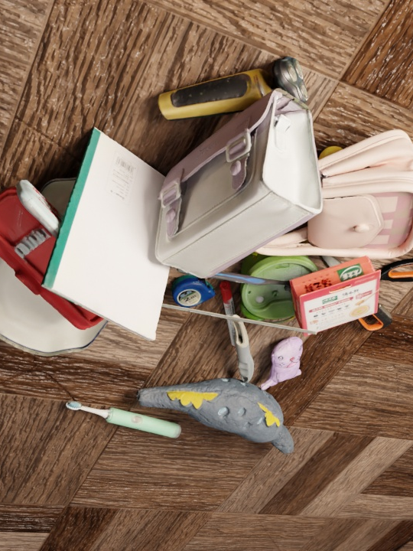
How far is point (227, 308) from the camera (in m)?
1.076
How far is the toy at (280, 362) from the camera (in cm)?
117.4
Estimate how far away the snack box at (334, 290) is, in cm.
96.1
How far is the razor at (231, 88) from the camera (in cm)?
78.8
